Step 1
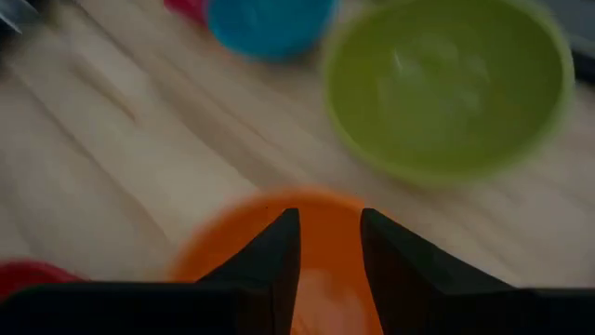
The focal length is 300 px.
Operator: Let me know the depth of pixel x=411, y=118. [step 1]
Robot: approximately 29.4 centimeters
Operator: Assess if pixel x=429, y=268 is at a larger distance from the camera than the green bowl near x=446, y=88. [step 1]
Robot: no
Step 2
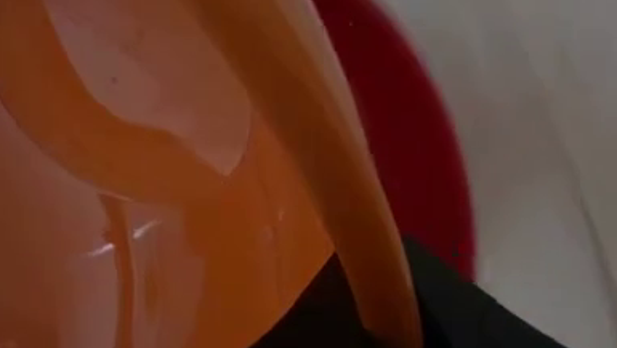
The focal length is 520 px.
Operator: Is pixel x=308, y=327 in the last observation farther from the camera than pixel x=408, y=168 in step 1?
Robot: no
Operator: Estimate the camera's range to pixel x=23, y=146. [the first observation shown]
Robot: approximately 43.5 centimeters
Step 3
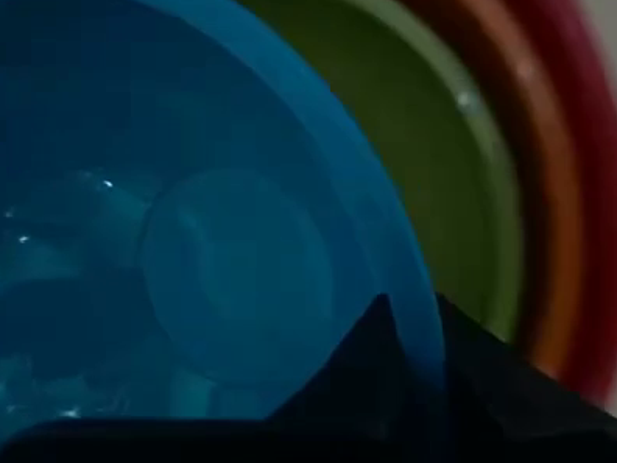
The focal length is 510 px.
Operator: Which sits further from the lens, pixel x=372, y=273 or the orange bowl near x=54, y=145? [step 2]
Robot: the orange bowl near x=54, y=145
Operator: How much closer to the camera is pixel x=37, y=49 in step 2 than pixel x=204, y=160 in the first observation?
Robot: 22.3 centimeters
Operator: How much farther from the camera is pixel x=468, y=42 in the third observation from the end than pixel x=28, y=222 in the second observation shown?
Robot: 12.7 centimeters
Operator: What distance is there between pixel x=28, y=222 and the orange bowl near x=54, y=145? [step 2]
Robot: approximately 2.3 centimeters
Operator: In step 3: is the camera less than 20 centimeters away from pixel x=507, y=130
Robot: yes
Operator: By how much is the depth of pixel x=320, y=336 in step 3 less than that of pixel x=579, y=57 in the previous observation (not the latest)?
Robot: 10.8 centimeters
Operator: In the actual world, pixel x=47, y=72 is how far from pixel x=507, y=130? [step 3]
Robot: approximately 12.1 centimeters
